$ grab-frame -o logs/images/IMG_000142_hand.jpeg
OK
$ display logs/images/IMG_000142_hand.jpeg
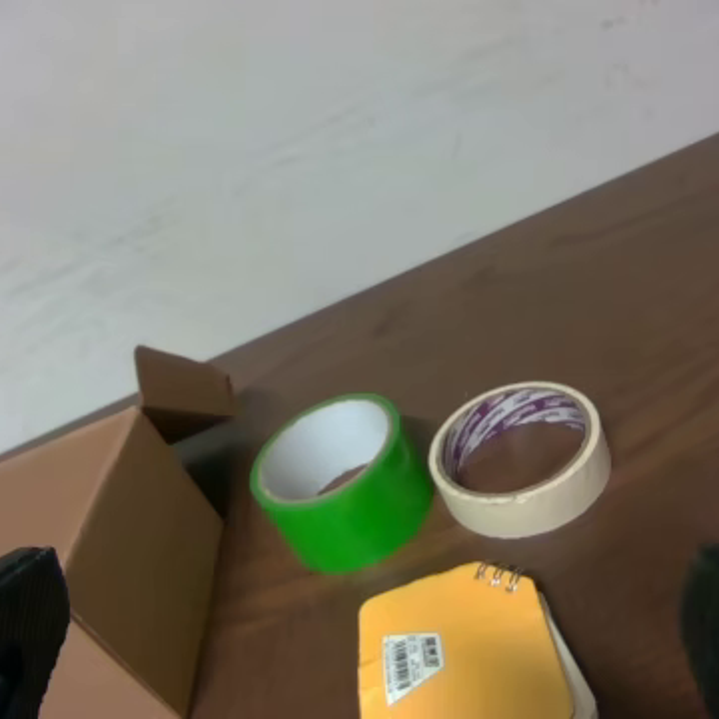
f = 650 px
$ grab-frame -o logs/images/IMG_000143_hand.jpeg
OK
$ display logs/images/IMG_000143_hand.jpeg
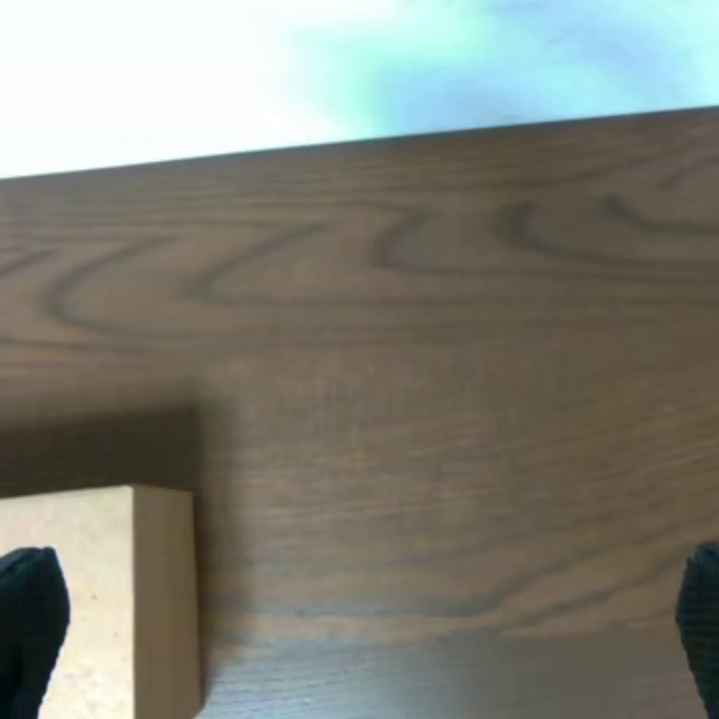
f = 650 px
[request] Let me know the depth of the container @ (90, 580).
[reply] 32 cm
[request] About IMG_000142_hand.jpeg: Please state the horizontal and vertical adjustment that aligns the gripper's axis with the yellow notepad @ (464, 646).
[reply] right by 4 cm / down by 14 cm
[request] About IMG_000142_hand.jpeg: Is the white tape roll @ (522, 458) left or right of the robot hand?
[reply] right
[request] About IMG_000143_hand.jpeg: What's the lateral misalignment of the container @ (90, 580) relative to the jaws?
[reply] left by 14 cm
